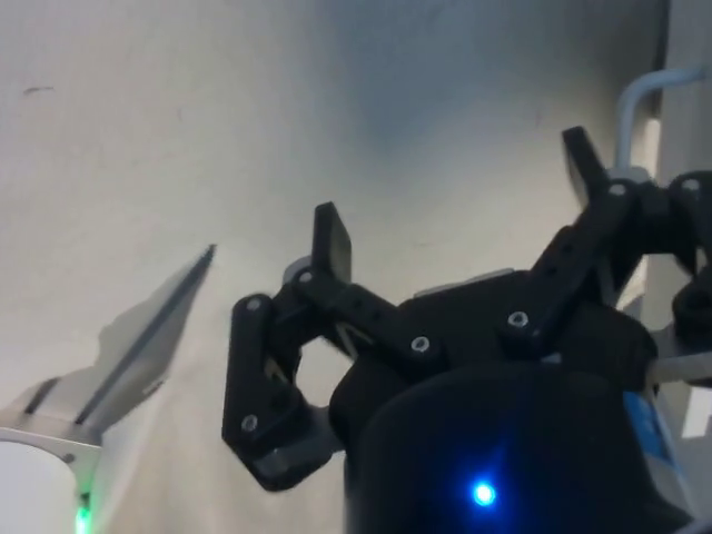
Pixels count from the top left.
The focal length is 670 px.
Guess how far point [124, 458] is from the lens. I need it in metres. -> Approx. 0.553 m.
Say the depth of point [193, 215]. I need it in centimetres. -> Approx. 47.1 cm.
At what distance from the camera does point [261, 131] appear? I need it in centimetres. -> Approx. 45.1 cm.
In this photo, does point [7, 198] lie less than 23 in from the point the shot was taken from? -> Yes.
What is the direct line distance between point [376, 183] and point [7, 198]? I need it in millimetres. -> Approx. 247 mm.
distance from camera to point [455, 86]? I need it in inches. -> Approx. 18.9 in.
